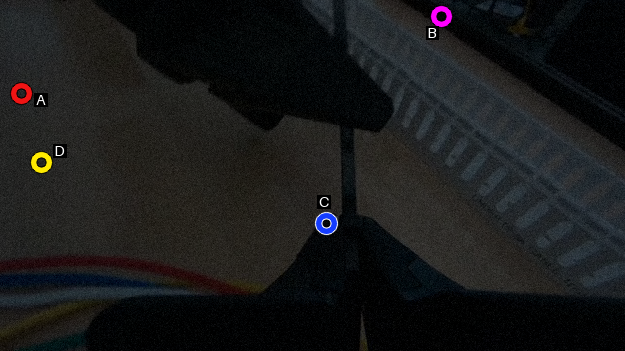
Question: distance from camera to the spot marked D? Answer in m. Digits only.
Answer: 0.18

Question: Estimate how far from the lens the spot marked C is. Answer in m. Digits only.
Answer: 0.10

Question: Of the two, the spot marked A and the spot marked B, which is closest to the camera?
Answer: spot marked A

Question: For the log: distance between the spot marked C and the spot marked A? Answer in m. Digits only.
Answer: 0.24

